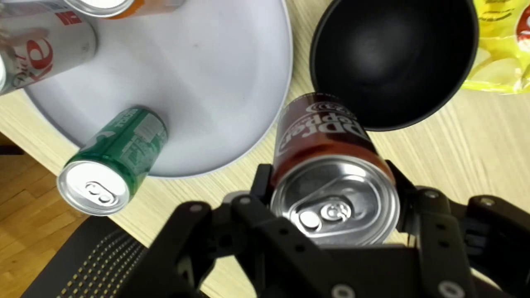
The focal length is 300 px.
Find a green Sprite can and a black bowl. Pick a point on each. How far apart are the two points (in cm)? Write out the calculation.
Green Sprite can: at (120, 153), depth ≈ 24.3 cm
Black bowl: at (393, 62), depth ≈ 27.5 cm
Difference in the image plane ≈ 24.6 cm
Depth difference = 27.5 - 24.3 = 3.2 cm
Straight-line distance = sqrt(difference in the image plane^2 + depth difference^2) = sqrt(24.6^2 + 3.2^2) = 24.8 cm
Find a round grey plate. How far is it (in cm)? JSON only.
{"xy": [215, 83], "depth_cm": 29.9}
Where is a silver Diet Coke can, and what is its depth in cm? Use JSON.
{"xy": [54, 49], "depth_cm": 22.8}
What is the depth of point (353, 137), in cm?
14.6
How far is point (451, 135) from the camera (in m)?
0.323
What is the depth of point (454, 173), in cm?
34.5
